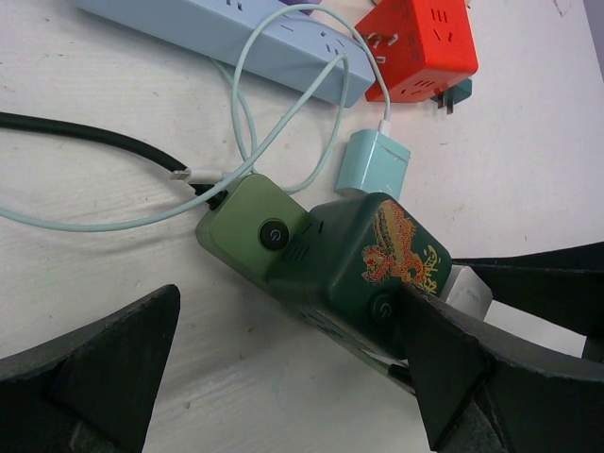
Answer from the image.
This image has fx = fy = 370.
Q1. Is this statement true or false: the blue power strip is not to the left of the red cube adapter?
A) false
B) true
A1. A)

Q2. When the gripper slides sideways to push the red cube adapter, which side of the gripper leads, right or left, from the camera's view?
A) right
B) left
A2. A)

Q3. Is the gripper's horizontal pixel coordinate smaller or larger than the teal charger's, when x is measured from the right edge of the camera image?
A) smaller
B) larger
A3. B)

Q4. Scanning upward from the bottom edge of the image, which of the red cube adapter or the teal charger do you hit last?
A) the teal charger
B) the red cube adapter
A4. B)

